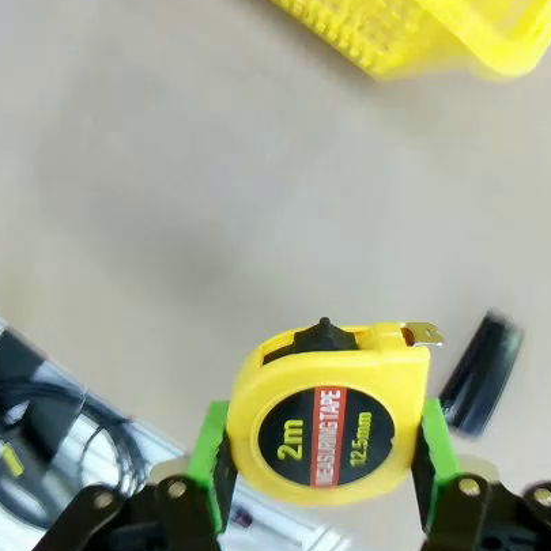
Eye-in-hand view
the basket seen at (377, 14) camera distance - 28.0 cm.
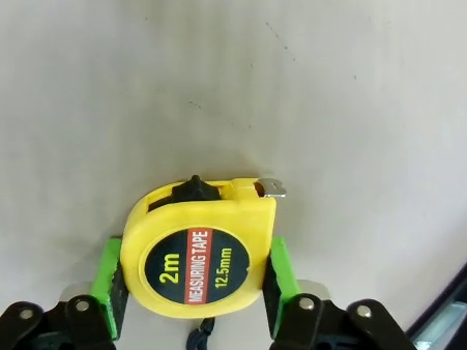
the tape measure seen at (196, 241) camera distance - 11.9 cm.
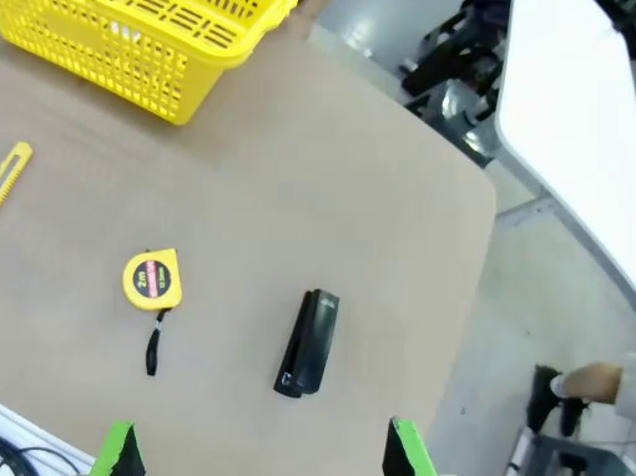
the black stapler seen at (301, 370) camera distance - 44.7 cm.
